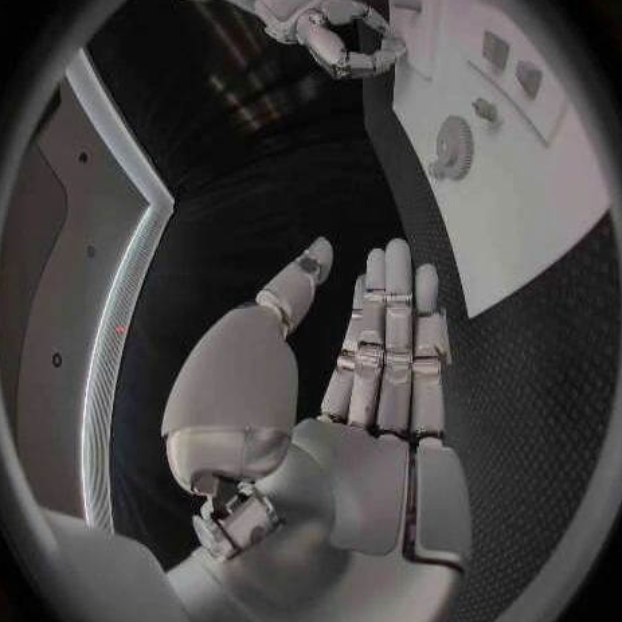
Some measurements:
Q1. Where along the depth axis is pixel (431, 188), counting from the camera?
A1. 0.198 metres.

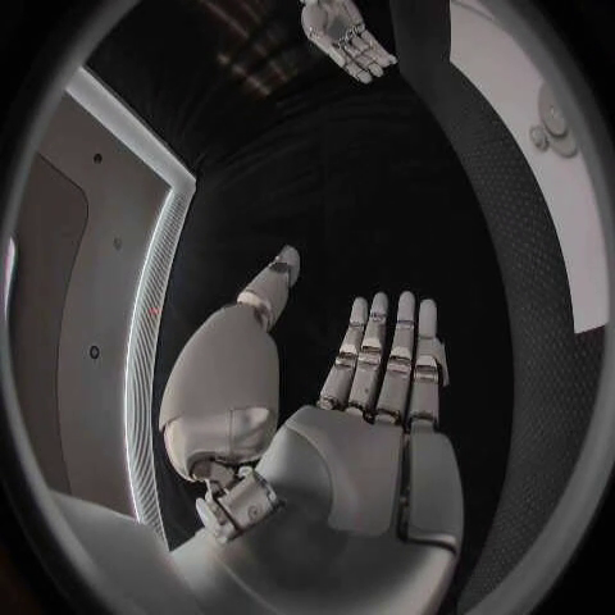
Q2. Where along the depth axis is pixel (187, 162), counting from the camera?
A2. 1.419 metres.

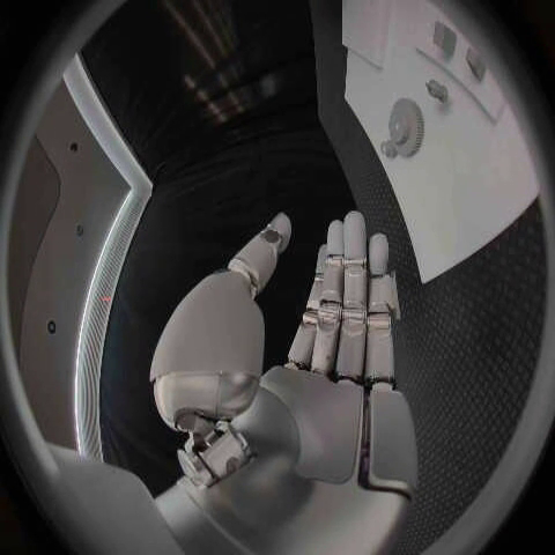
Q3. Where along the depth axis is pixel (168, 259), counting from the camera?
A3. 0.960 metres.

